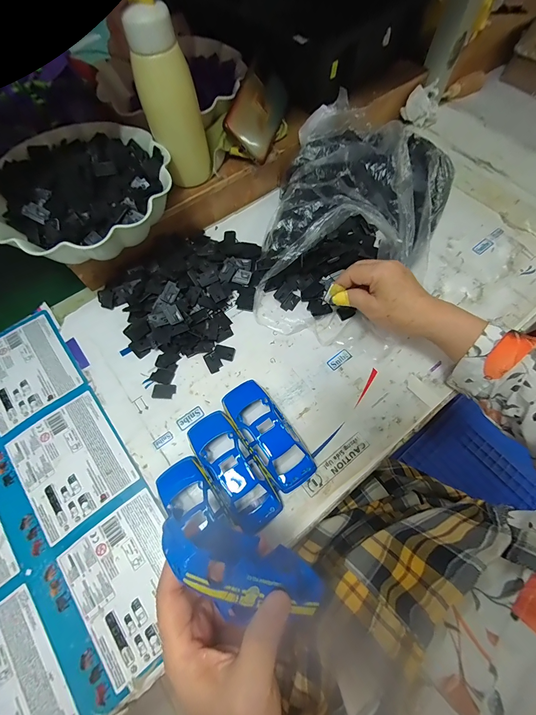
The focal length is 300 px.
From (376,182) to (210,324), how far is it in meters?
0.296

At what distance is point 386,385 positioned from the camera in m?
0.381

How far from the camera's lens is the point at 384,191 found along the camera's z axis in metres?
0.410

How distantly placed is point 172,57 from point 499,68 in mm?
757

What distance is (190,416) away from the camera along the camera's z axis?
369mm

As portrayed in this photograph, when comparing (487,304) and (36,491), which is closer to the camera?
(36,491)

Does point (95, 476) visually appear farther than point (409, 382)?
No

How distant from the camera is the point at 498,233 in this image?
1.523 ft

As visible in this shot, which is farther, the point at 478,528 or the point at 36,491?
the point at 36,491

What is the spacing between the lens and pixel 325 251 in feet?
1.425

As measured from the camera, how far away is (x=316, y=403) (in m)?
0.373

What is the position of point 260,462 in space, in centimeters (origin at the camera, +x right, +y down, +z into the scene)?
(-0.9, 11.4, 32.7)

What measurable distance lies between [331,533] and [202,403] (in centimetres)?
22.7

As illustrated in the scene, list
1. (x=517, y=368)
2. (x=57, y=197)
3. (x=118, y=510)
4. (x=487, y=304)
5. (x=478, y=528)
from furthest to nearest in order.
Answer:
(x=487, y=304) → (x=57, y=197) → (x=118, y=510) → (x=517, y=368) → (x=478, y=528)

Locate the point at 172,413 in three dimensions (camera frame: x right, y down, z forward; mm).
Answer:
(-117, 68, 371)

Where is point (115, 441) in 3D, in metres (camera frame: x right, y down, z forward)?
(-0.181, 0.100, 0.360)

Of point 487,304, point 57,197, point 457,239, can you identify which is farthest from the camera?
point 457,239

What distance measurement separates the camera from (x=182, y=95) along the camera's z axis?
35.5 cm

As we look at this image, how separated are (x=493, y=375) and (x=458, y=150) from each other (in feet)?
1.572

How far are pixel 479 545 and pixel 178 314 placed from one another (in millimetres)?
365

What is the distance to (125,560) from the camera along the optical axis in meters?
0.309

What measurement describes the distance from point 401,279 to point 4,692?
54.7 centimetres

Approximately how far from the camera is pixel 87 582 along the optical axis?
12.04 inches
